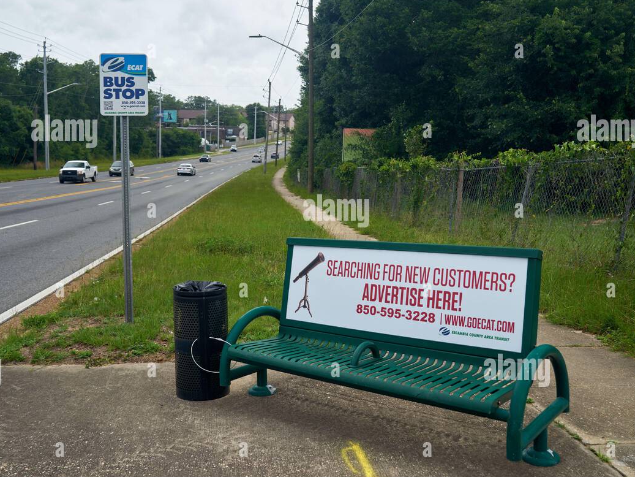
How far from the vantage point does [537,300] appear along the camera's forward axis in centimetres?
383

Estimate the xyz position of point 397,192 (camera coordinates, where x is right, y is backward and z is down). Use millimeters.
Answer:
(2472, -18795, -1433)

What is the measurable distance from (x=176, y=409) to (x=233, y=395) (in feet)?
1.69

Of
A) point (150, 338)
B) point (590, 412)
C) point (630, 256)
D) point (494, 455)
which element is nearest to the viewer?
point (494, 455)

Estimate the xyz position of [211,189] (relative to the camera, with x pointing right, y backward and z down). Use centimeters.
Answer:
(-657, -3801, -306)

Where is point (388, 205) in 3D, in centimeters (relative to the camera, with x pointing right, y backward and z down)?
(235, -2002, -108)

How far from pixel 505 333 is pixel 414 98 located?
3190cm

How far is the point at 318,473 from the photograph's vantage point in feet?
11.4

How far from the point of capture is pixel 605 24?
75.7 ft

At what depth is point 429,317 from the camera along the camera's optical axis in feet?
14.2

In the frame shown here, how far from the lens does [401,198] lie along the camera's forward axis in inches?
717

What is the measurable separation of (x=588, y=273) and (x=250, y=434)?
18.8ft

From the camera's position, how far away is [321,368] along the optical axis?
13.5 ft

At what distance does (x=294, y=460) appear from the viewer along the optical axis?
3650 millimetres

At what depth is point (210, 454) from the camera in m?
3.74

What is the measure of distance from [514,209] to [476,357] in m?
7.68

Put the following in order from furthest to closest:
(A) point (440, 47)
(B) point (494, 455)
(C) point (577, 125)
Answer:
(A) point (440, 47) > (C) point (577, 125) > (B) point (494, 455)

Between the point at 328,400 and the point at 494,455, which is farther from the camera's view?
the point at 328,400

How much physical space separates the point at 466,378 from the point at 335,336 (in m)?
1.22

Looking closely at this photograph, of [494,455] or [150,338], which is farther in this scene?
[150,338]

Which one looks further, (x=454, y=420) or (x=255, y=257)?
(x=255, y=257)

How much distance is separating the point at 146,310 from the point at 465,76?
2825cm

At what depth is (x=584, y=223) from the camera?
8.71m
